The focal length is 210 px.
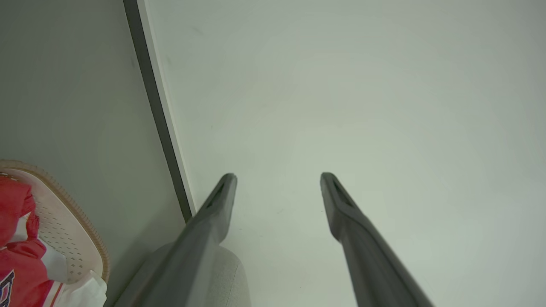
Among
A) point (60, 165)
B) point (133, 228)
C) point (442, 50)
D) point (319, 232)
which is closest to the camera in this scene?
point (60, 165)

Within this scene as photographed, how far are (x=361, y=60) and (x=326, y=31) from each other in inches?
4.70

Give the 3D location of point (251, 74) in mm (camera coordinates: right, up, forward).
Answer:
(-62, 255, 601)

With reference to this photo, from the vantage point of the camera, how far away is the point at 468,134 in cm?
60.7

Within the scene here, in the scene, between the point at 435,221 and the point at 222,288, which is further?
the point at 435,221

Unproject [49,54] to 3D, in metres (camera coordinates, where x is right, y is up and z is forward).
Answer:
(-0.437, 0.212, 0.378)

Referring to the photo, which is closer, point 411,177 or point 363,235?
point 363,235

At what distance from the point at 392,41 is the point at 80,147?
31.32 inches

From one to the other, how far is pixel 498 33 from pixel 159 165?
1.060 m

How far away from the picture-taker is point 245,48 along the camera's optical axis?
56.9 cm

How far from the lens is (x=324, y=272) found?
3.311 feet

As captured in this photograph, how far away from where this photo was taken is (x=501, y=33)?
1.553 ft

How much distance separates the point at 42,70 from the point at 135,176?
345 mm

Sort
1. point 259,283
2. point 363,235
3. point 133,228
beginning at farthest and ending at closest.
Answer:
point 259,283
point 133,228
point 363,235

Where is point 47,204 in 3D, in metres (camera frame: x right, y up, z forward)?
(-0.343, -0.063, 0.300)

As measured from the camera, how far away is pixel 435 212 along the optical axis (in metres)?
0.759

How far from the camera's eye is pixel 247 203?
0.848 metres

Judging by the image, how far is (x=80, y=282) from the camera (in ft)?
1.170

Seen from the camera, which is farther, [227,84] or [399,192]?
[399,192]

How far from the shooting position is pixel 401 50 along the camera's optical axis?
0.527 meters

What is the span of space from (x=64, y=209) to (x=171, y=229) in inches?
22.51

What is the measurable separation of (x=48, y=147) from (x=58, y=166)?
43mm

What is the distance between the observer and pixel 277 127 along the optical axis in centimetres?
67.2
